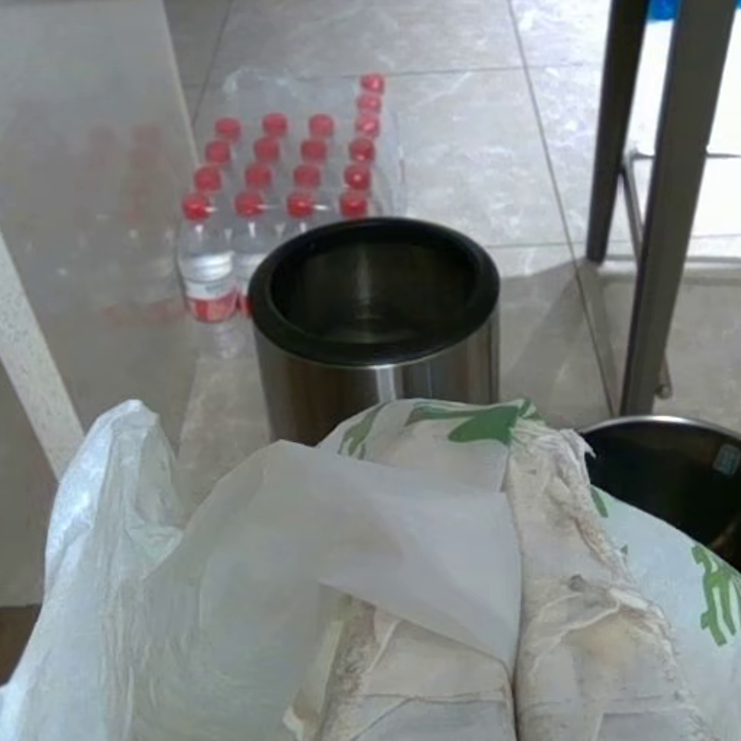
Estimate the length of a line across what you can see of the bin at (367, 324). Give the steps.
Actual size ~ 19.2 cm
Edge pixels: (257, 346), (496, 299)
Size in the image = sqrt((496 - 257)**2 + (346 - 299)**2) = 244 px
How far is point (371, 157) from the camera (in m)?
1.144
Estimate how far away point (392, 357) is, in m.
0.704
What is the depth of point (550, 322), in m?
1.218
